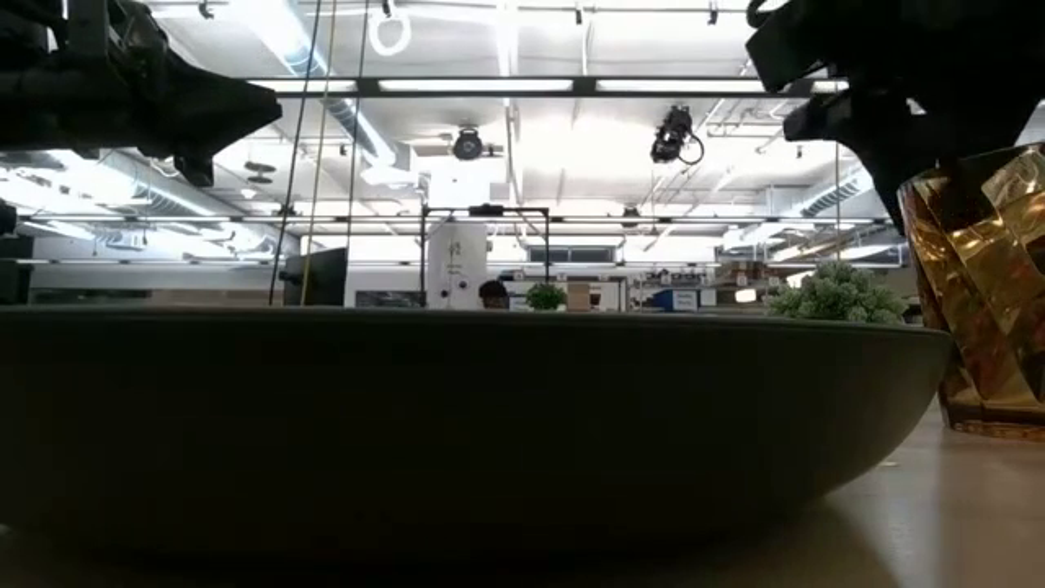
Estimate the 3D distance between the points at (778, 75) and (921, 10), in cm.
6.5
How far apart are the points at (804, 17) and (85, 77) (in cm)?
40.1
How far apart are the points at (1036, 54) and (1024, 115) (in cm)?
2.9
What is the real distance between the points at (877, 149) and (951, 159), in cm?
5.0
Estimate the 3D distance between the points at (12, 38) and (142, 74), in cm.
11.0
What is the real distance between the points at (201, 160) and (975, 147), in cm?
51.7
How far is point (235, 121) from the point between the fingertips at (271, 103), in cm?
3.3
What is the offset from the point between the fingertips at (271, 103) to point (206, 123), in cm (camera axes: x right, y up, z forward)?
-5.2, -1.6, 0.0
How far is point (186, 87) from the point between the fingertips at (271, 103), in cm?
5.8
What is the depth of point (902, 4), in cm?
25.3
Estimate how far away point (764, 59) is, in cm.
28.6
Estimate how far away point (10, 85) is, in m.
0.360
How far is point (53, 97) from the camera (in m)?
0.366
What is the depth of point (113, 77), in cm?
32.4
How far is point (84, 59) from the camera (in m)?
0.313
